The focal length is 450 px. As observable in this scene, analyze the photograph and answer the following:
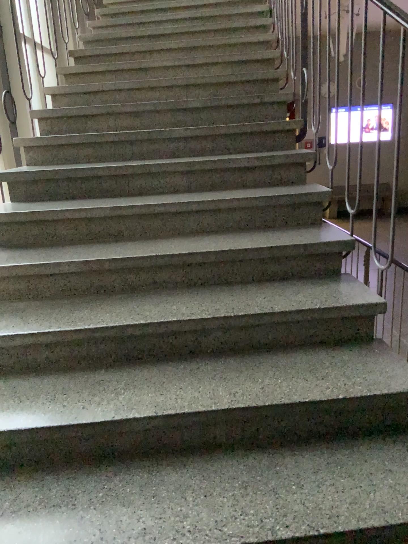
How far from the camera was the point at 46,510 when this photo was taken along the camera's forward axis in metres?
1.17

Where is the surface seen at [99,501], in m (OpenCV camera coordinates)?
(-0.27, 0.62, 1.18)

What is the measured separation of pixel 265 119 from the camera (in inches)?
105

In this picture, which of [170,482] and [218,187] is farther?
[218,187]

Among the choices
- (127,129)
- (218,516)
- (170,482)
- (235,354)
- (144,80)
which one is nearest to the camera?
(218,516)

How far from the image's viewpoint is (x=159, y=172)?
7.70 feet

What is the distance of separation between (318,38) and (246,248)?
1.09 m

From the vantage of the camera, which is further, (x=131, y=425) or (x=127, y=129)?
(x=127, y=129)

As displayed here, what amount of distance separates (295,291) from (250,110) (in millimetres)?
1451

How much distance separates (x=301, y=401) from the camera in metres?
1.31

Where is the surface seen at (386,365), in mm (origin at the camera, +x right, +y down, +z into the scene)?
(590, 319, 1445)

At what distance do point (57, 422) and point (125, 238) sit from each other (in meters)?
0.94

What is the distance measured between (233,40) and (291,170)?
1.75 metres

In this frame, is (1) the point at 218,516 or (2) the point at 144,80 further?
(2) the point at 144,80

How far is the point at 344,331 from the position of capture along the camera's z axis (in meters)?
1.62

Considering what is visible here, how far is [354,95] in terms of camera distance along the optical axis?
1.71 m

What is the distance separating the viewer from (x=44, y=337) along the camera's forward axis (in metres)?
1.53

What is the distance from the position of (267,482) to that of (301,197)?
1.29 m

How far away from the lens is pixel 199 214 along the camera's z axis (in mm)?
2072

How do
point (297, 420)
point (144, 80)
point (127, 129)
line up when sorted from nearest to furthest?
point (297, 420), point (127, 129), point (144, 80)

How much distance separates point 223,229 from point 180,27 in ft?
8.61

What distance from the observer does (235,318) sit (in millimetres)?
1557

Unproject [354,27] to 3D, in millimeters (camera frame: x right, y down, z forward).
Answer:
(579, -910, 1717)
